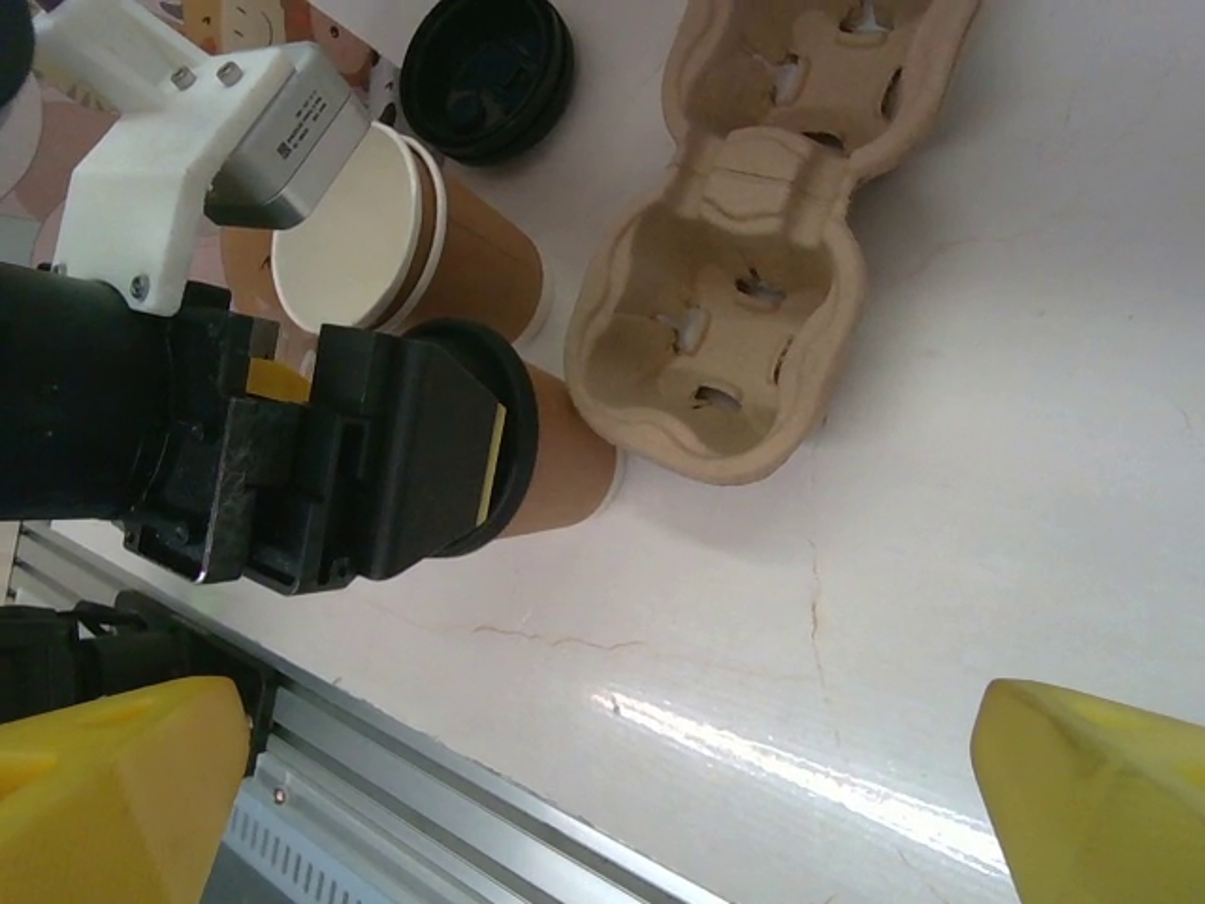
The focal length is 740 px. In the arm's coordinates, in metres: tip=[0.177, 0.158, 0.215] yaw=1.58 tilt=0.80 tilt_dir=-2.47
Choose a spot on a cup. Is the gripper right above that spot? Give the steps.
Cup: pixel (400, 249)
Going straight down, the gripper lands at: (907, 611)
Offset right in the image ≈ -0.153 m
Offset up in the image ≈ 0.131 m
Image right, in the arm's axes = (cos(yaw), sin(yaw)) = (cos(1.58), sin(1.58)) = (-0.009, 1.000)
Image up, in the arm's axes = (-sin(yaw), cos(yaw)) = (-1.000, -0.009)
Move = offset right · image right + offset up · image up = -0.153 · (-0.009, 1.000) + 0.131 · (-1.000, -0.009) = (-0.130, -0.154) m
New position = tip + move = (0.177, 0.158) + (-0.130, -0.154) = (0.047, 0.004) m
Length of the move = √((-0.130)² + (-0.154)²) = 0.202 m
Lined up (within 0.02 m)? 0.202 ≥ 0.02, so no
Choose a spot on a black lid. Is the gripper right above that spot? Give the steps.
Black lid: pixel (486, 74)
Going straight down, the gripper lands at: (907, 611)
Offset right in the image ≈ -0.186 m
Offset up in the image ≈ 0.263 m
Image right, in the arm's axes = (cos(yaw), sin(yaw)) = (cos(1.58), sin(1.58)) = (-0.009, 1.000)
Image up, in the arm's axes = (-sin(yaw), cos(yaw)) = (-1.000, -0.009)
Move = offset right · image right + offset up · image up = -0.186 · (-0.009, 1.000) + 0.263 · (-1.000, -0.009) = (-0.261, -0.188) m
New position = tip + move = (0.177, 0.158) + (-0.261, -0.188) = (-0.084, -0.030) m
Length of the move = √((-0.261)² + (-0.188)²) = 0.322 m
Lined up (within 0.02 m)? 0.322 ≥ 0.02, so no
